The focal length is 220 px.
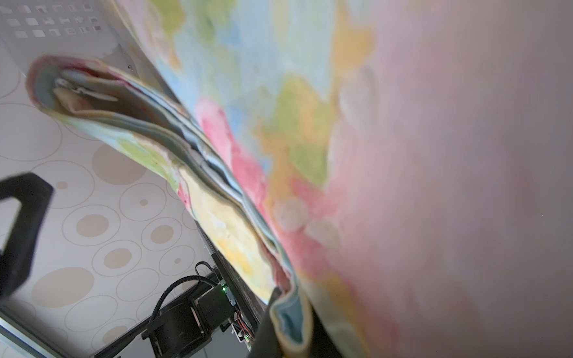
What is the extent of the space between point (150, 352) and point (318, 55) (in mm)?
497

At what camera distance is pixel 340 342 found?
6.4 cm

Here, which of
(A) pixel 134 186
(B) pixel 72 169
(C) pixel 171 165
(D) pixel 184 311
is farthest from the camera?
(A) pixel 134 186

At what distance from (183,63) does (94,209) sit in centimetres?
65.0

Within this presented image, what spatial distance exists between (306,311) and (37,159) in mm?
647

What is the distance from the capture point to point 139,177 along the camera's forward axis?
577 millimetres

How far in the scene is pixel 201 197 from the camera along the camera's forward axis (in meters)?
0.105

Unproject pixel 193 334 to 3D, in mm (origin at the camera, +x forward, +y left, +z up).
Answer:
(408, 168, -263)

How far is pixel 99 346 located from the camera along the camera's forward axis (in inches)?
25.98

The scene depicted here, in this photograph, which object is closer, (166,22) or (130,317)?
(166,22)

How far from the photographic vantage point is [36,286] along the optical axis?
525mm

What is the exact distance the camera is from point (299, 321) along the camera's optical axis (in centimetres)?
6.7

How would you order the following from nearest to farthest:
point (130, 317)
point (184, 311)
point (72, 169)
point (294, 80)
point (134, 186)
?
point (294, 80), point (184, 311), point (72, 169), point (134, 186), point (130, 317)

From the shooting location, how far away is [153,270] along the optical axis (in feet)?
2.228

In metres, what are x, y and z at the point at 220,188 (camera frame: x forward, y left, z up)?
(0.099, 0.029, -0.004)

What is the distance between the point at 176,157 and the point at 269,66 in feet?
0.248

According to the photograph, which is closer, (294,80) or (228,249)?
(294,80)

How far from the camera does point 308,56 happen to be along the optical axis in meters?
0.040

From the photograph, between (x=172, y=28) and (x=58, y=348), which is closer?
(x=172, y=28)

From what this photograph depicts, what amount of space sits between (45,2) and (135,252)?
561 mm

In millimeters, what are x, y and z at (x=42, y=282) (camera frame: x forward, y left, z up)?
(529, 564, -224)

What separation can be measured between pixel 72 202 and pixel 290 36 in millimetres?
684

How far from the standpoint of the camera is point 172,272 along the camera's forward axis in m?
0.723
